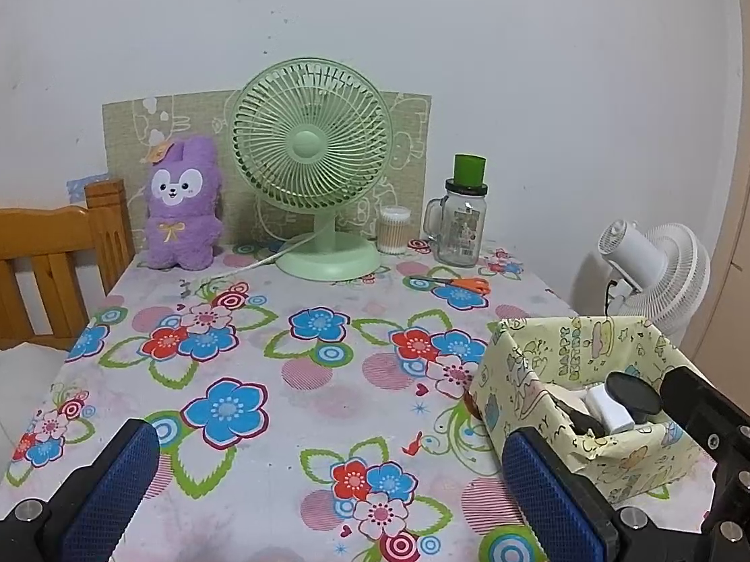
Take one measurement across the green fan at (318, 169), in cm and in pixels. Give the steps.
Real span ~ 19.8 cm
Edges: (236, 160), (380, 176)
Span in the image = sqrt((380 - 236)**2 + (176 - 160)**2) = 145 px
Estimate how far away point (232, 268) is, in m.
0.661
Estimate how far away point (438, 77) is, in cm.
65.7
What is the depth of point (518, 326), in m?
0.341
